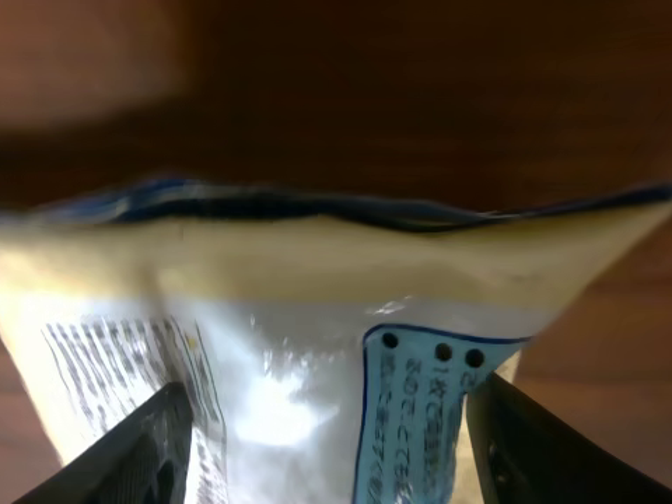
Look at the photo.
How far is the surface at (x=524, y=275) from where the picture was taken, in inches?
Looks like 4.3 in.
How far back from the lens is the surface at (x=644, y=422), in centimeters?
Depth: 13.8 cm.
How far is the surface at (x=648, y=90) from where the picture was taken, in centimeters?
Somewhere near 9.5 cm.
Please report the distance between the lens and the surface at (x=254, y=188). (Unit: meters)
I'd say 0.097 m.
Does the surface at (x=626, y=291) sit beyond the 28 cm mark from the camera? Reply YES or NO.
NO
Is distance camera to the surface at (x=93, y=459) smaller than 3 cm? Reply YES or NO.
NO
